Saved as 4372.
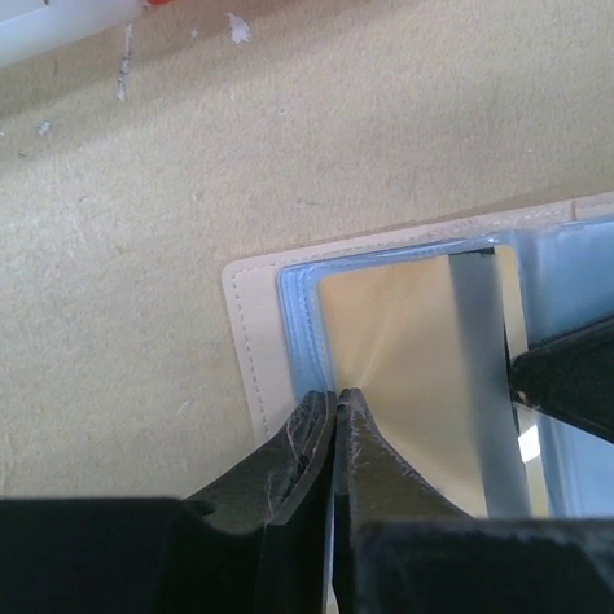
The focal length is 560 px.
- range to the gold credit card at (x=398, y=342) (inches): 6.3
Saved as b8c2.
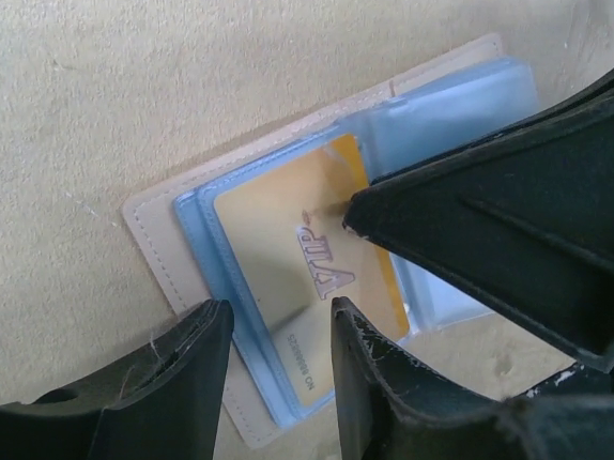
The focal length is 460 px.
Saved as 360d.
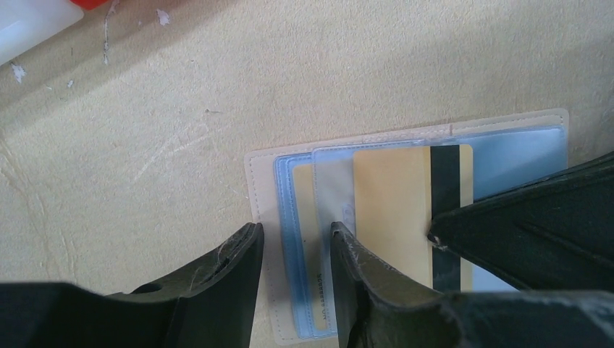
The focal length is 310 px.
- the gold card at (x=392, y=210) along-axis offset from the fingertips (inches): 0.4
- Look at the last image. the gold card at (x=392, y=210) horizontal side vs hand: right
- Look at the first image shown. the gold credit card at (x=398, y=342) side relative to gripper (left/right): right
